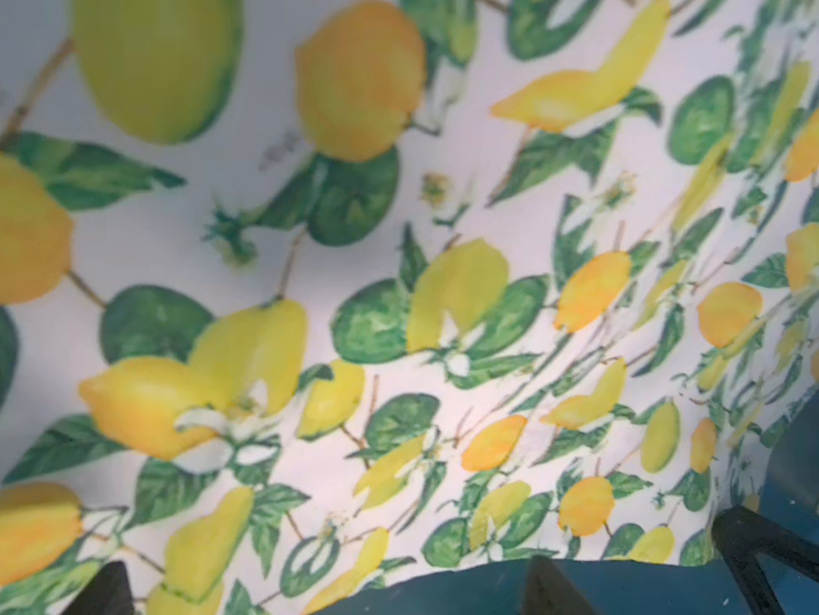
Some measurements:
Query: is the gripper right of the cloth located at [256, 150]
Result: Yes
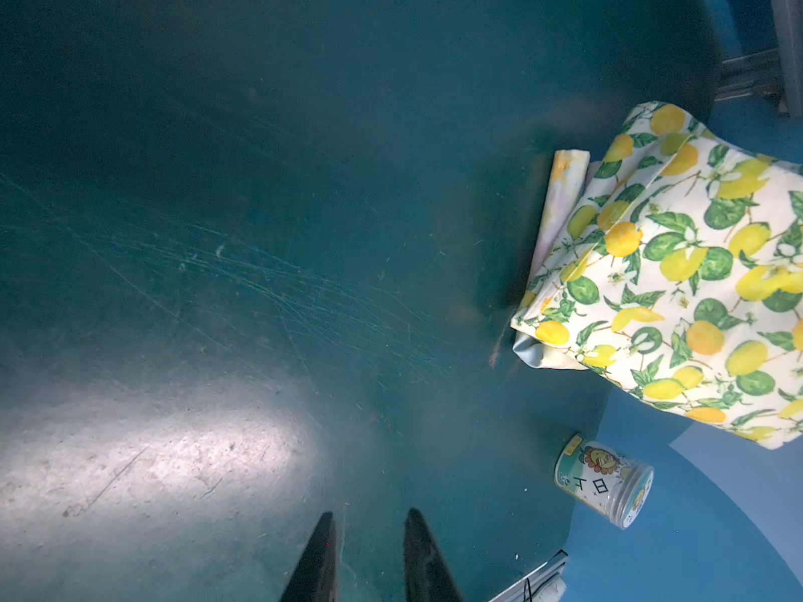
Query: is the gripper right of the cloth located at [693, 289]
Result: No
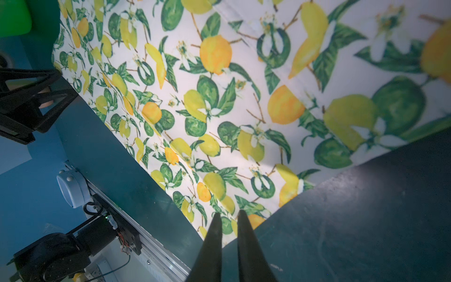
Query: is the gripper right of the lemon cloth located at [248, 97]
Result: No
